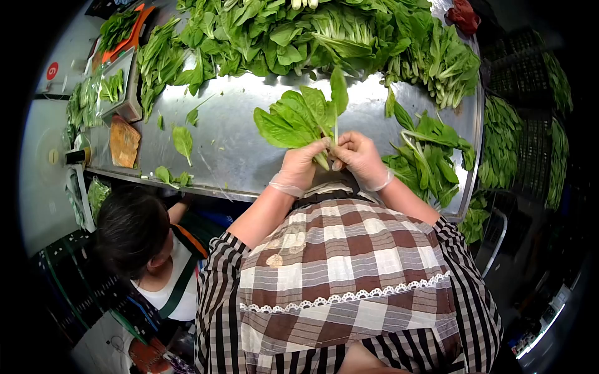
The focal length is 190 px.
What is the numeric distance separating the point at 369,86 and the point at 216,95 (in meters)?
0.446

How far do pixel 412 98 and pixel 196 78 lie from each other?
2.104 ft

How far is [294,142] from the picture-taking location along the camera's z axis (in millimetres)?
380

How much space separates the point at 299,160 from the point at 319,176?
0.679 feet

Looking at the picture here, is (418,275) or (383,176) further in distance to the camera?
(383,176)

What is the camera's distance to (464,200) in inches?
19.39

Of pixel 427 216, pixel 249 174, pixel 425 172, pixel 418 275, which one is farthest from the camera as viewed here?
pixel 249 174

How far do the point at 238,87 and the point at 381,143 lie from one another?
1.448 ft

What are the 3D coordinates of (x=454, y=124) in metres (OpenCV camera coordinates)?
(0.449, -0.203, 0.447)

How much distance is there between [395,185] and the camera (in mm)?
343

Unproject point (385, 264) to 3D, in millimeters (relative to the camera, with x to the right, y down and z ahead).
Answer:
(87, 87, 197)

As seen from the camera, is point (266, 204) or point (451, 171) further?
point (451, 171)

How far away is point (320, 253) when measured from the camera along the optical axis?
22.2 centimetres

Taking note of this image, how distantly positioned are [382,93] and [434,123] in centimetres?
17.8

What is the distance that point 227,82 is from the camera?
47.5cm

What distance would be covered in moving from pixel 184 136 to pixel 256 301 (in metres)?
0.557

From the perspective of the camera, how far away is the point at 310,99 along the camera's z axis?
31.4 centimetres

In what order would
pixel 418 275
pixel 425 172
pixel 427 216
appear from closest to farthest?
1. pixel 418 275
2. pixel 427 216
3. pixel 425 172

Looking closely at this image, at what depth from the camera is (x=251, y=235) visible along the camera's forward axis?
0.323 meters

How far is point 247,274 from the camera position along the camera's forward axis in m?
0.208

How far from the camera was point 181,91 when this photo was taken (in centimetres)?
46.6

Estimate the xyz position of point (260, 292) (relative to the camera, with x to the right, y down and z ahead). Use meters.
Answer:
(-0.055, 0.113, 0.184)
